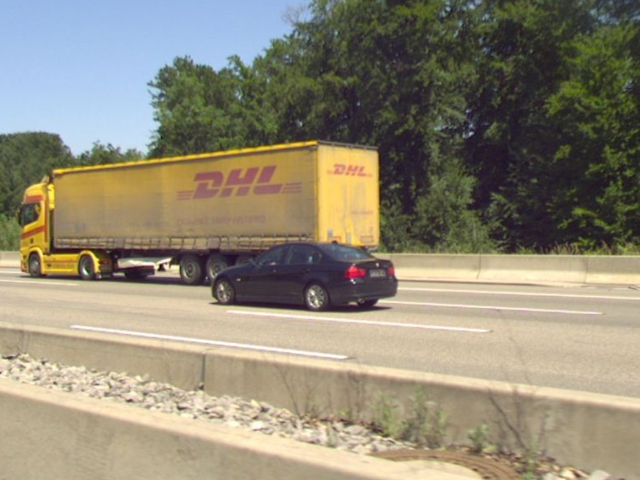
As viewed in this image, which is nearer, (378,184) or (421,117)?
(378,184)

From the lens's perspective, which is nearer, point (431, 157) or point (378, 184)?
point (378, 184)

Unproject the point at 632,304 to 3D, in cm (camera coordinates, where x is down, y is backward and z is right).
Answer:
(136, -1804, 677)

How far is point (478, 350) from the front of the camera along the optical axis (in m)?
10.9

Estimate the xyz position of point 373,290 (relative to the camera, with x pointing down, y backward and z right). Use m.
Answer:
(0.91, -15.47, 0.98)

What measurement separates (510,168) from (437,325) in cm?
4740

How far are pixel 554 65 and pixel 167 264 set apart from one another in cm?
5058

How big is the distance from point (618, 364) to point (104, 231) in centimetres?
2223

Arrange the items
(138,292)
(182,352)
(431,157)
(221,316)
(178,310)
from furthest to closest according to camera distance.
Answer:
(138,292), (431,157), (178,310), (221,316), (182,352)

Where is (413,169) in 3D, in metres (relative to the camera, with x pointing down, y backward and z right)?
(-1.81, -21.88, 2.47)

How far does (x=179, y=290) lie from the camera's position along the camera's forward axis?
1017 inches

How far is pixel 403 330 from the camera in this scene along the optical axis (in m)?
13.4

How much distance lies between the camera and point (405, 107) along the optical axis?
57.6 m

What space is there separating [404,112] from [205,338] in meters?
46.3

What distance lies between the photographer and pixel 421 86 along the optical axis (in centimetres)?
5786

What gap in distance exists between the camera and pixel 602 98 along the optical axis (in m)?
49.4

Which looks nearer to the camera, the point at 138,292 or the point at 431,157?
the point at 431,157

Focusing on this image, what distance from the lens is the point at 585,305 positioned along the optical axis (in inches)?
719

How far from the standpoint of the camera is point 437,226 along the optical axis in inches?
896

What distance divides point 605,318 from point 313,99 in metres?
57.8

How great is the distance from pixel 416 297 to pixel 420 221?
7.40 meters

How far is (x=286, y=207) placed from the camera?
22918mm

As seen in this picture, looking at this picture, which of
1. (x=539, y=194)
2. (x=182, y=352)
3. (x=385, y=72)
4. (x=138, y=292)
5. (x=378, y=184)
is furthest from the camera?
(x=385, y=72)
